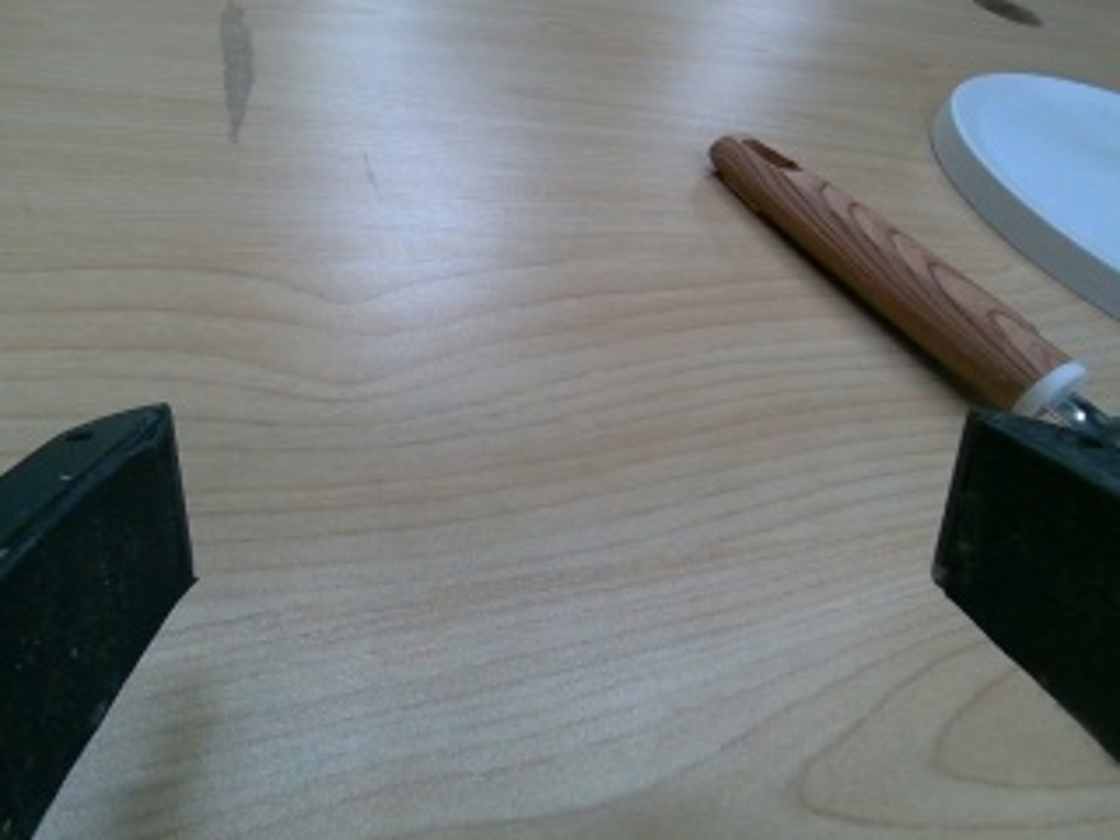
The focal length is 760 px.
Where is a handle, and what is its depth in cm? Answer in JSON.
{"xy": [981, 341], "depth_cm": 18.4}
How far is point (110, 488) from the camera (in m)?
0.07
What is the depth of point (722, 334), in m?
0.19
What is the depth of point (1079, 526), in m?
0.07
